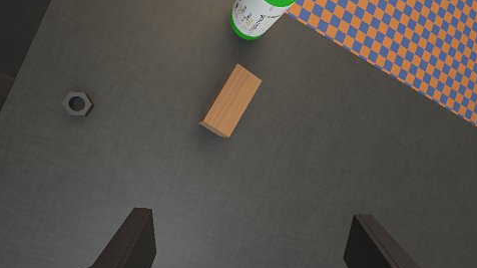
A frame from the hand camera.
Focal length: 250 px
- TCP advance needed to reach the block: 27.7 cm
- fingertips to the nut along approach axis: 26.4 cm
- the block left-right offset from the fingertips: left: 1.2 cm
- wrist-cam fingertip alignment to the nut: left: 23.6 cm, up: 0.1 cm
- remaining TCP advance to the surface at (15, 168): 22.6 cm
- lateral correction for the surface at (15, 168): left
